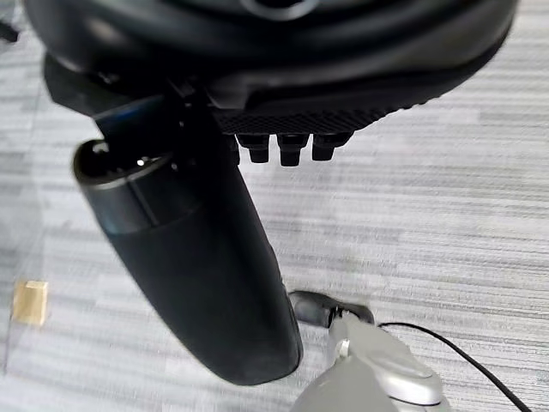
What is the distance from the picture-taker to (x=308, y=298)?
0.589 meters

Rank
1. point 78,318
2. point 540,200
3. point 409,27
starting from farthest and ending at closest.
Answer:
point 78,318
point 540,200
point 409,27

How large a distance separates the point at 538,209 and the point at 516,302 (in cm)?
20.8

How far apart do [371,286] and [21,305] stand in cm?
101.6

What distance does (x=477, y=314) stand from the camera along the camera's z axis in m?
0.564

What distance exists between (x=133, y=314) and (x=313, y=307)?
49.0cm

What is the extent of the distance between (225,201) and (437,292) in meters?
0.664

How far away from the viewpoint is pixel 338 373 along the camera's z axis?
24.2 centimetres

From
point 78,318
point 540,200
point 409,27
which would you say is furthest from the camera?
point 78,318

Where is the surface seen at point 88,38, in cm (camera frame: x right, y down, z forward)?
(-3.2, -3.0, 4.4)

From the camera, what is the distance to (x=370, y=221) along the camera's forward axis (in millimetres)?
609

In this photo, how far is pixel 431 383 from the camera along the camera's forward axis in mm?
272

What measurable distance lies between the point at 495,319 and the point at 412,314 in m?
0.171

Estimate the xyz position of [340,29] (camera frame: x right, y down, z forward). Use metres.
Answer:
(0.012, -0.032, 0.045)

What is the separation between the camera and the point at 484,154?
1.912 ft

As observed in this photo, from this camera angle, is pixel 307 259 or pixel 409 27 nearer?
pixel 409 27

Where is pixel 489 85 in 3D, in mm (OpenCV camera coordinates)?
(500, -298, 595)

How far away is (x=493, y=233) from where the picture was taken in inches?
22.35

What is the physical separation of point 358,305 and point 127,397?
2.136 feet

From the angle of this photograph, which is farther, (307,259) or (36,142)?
(36,142)

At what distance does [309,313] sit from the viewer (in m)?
0.573

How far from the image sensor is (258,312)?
70 millimetres

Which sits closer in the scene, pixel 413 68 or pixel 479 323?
pixel 413 68
